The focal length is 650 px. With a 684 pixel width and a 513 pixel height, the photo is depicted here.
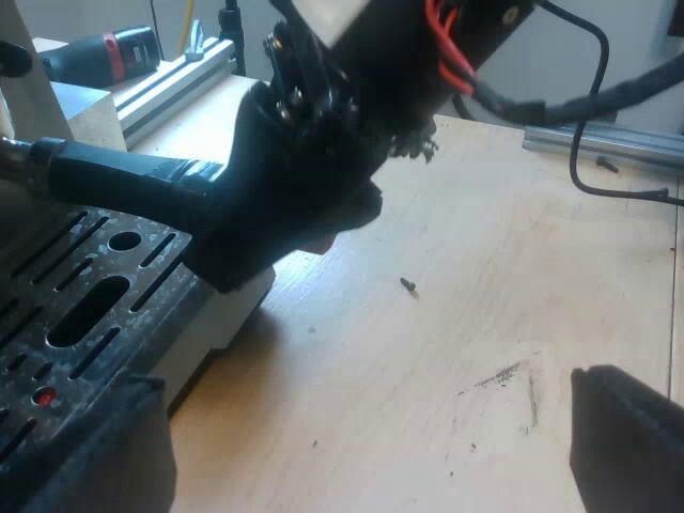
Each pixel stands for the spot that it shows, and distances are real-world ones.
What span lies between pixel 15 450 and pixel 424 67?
230 millimetres

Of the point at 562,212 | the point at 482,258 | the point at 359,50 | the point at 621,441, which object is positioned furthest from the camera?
the point at 562,212

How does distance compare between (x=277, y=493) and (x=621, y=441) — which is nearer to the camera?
(x=621, y=441)

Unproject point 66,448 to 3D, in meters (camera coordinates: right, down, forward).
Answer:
(-0.039, 0.024, 0.090)

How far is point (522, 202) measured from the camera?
20.73 inches

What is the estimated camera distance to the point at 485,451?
0.346m

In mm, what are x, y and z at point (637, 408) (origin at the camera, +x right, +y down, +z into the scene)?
(42, 20, 97)

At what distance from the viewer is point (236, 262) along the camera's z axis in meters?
0.276

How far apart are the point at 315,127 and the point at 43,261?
0.225 metres

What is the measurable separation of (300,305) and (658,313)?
23.5cm

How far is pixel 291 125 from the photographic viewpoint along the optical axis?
232mm

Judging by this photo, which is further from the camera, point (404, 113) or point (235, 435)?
point (235, 435)

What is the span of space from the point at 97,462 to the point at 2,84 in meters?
0.320

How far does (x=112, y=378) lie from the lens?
31.0 centimetres

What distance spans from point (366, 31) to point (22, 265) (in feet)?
0.853

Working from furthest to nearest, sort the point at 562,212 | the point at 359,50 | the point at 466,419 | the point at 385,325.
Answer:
the point at 562,212, the point at 385,325, the point at 466,419, the point at 359,50

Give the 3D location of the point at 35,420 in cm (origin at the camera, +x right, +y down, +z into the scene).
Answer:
(-14.0, 6.6, 29.0)

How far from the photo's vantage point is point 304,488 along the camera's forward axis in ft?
1.073

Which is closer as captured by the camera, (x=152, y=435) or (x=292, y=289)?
(x=152, y=435)

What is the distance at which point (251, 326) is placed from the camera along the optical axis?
413mm

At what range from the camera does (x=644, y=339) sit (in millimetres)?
410

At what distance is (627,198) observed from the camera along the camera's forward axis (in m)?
0.532

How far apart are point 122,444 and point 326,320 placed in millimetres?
322
